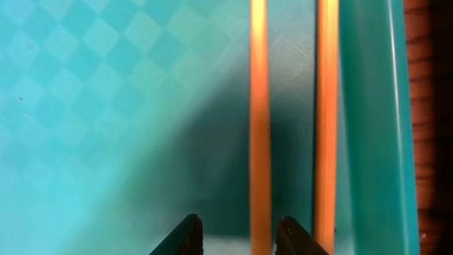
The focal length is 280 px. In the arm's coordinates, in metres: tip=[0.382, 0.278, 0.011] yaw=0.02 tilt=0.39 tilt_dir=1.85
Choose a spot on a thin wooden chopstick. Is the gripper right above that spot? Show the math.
Thin wooden chopstick: at (329, 91)
Spot straight below the gripper: (241, 217)
Gap right in the picture ≈ 0.031 m
Gap up in the picture ≈ 0.048 m
Picture right, in the arm's axes = (cos(yaw), sin(yaw)) = (cos(0.02), sin(0.02)) = (1.000, 0.020)
Picture up, in the arm's axes = (-sin(yaw), cos(yaw)) = (-0.020, 1.000)
Move = gap right * picture right + gap up * picture up = 0.031 * (1.000, 0.020) + 0.048 * (-0.020, 1.000) = (0.030, 0.049) m
Target = tip + move = (0.382, 0.278) + (0.030, 0.049) = (0.412, 0.327) m
Length of the move = sqrt(0.030^2 + 0.049^2) = 0.057 m
Lined up (within 0.02 m)? 0.057 >= 0.02, so no
